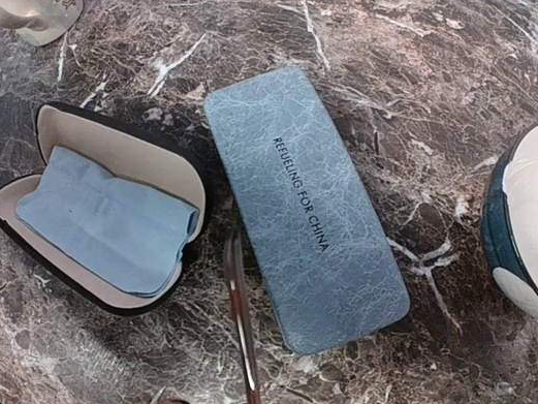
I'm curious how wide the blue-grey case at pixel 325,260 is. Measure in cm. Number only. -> 6.5
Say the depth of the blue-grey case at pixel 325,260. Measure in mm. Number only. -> 172
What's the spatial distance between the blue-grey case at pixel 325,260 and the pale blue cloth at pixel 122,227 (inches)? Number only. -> 5.0
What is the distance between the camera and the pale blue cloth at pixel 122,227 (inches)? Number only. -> 8.4
